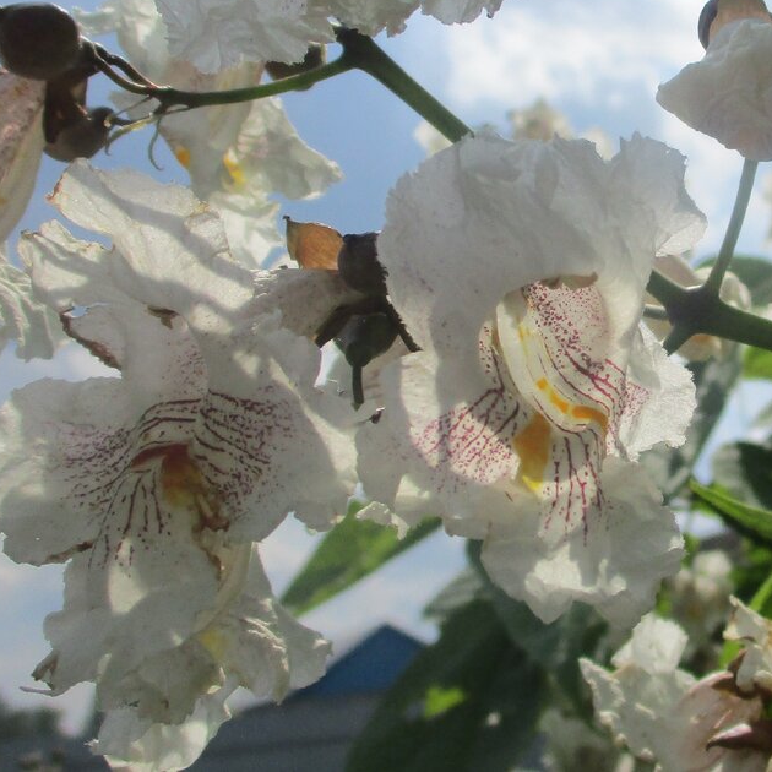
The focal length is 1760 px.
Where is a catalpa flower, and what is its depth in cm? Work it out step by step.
Pixel: (536, 362)
Edges: (522, 141), (549, 618)
Span in pixels = sqrt((549 - 522)**2 + (618 - 141)**2) = 478 px
Physical span ~ 4.6 cm
Distance = focal length * physical span / span in pixels = 1760 * 4.6 / 478 = 16.9 cm
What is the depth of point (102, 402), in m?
0.176
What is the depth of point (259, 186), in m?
0.242
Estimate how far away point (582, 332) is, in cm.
17.7
